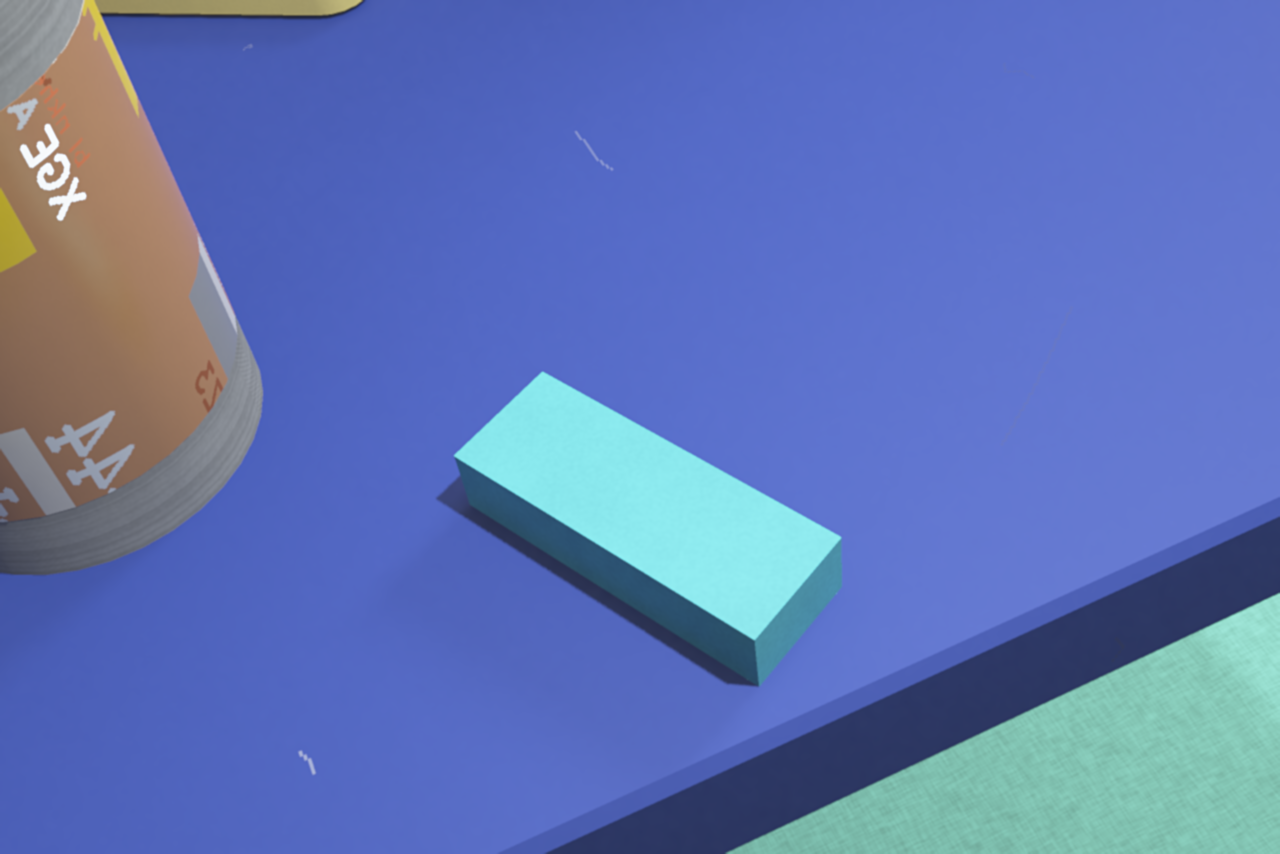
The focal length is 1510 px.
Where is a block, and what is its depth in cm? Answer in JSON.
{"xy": [653, 525], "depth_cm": 22.6}
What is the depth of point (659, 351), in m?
0.266
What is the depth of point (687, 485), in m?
0.230
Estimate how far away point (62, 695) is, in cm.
23.3
